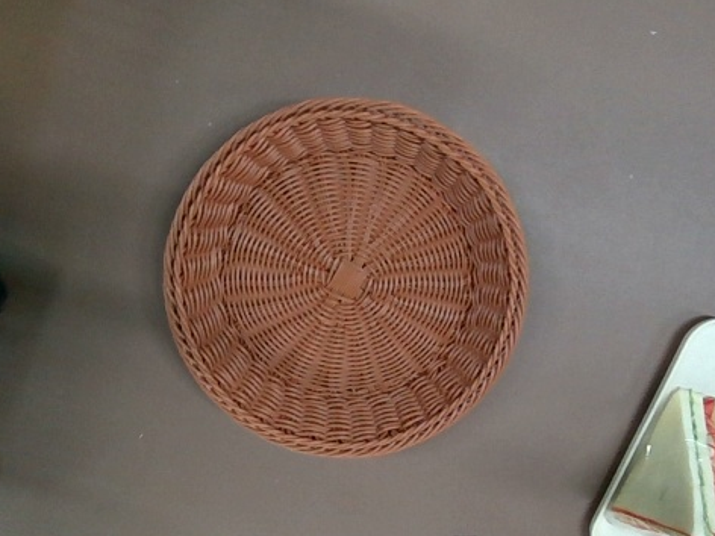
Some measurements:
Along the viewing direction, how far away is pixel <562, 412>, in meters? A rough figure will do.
0.56 meters
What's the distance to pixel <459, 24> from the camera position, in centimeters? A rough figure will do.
51 centimeters
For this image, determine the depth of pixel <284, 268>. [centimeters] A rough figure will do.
51 centimeters
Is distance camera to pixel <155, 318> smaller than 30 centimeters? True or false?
False
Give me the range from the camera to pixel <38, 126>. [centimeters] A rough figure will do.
51 centimeters
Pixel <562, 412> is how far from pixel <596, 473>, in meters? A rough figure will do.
0.08 meters
